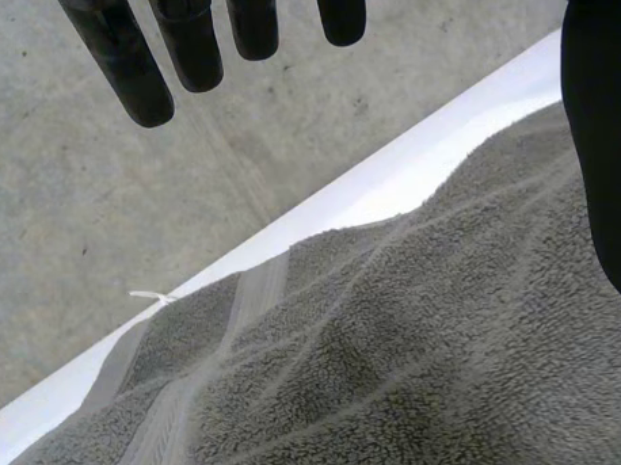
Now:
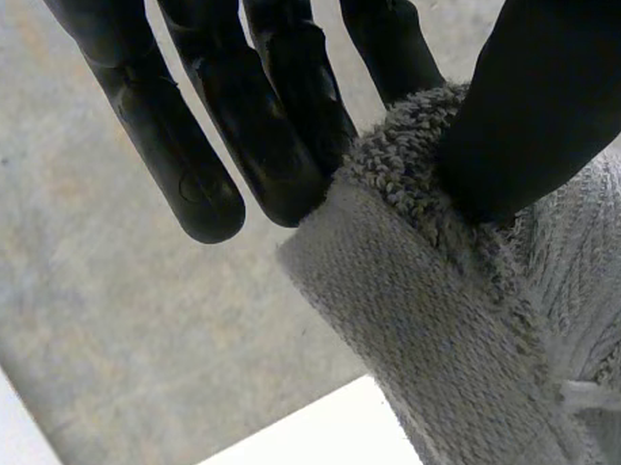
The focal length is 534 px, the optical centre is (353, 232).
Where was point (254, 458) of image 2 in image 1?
[30, 404]
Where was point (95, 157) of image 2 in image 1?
out of view
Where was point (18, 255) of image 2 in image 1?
out of view
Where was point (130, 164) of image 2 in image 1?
out of view
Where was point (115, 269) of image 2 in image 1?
out of view
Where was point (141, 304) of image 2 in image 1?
out of view
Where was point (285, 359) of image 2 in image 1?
[64, 287]
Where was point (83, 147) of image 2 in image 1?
out of view
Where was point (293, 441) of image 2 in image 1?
[79, 373]
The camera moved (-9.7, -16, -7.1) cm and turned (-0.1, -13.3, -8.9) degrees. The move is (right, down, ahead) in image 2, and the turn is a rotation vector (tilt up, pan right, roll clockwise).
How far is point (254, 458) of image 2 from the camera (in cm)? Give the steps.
Same point in image 1: (30, 404)
Lens distortion: small
Corrected for the turn = (30, 404) rotated by (0.1, 13.3, 8.9) degrees = (161, 347)
Disparity in y = 347 - 458 = -111 px
Pixels from centre = 347 - 232 = 115 px
Depth = (focal length × move down - pixels from centre × move ahead) / disparity = (534 × (-16) - 115 × (-7.1)) / (-111) = (-8544 - (-816.5)) / (-111) = -7727.5 / (-111) = 69.6 cm
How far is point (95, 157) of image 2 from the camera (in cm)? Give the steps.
Same point in image 1: out of view, so can't triangulate
Depth by eye ≈ 66.3 cm
